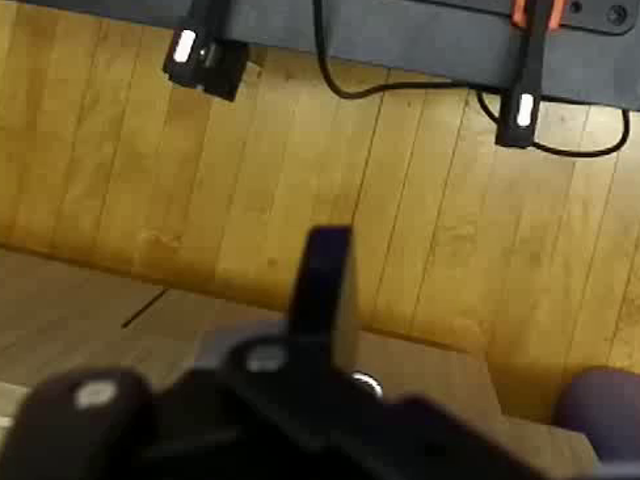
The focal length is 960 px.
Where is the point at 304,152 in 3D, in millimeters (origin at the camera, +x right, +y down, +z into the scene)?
(-20, -125, 1365)

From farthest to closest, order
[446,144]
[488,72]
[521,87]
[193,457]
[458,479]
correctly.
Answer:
[446,144] > [488,72] > [521,87] > [193,457] > [458,479]

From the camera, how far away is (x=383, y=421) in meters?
0.098

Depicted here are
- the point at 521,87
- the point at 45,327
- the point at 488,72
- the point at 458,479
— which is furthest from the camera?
the point at 45,327

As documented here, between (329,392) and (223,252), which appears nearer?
(329,392)

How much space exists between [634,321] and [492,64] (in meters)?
0.893

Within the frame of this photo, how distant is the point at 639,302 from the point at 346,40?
922 millimetres

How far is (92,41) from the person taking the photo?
53.82 inches

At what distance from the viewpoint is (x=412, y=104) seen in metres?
1.345

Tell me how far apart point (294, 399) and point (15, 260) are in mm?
1252

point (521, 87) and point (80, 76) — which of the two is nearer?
point (521, 87)

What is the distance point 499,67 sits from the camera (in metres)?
0.568

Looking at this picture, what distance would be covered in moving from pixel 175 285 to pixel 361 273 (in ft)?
0.864

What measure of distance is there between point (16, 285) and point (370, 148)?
0.493 meters

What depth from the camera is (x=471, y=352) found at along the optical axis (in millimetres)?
1384

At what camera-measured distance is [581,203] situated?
134.3 cm

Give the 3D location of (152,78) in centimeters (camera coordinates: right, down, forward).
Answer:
(-23.2, -22.9, 136.8)

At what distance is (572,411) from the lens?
4.199 ft

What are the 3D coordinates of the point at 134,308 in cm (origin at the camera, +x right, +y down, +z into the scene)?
(-21.8, 8.0, 119.4)

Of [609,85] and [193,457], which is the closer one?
[193,457]

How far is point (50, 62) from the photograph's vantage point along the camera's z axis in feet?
4.513

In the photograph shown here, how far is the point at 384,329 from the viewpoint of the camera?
1.387m

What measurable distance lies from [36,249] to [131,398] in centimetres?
135.3
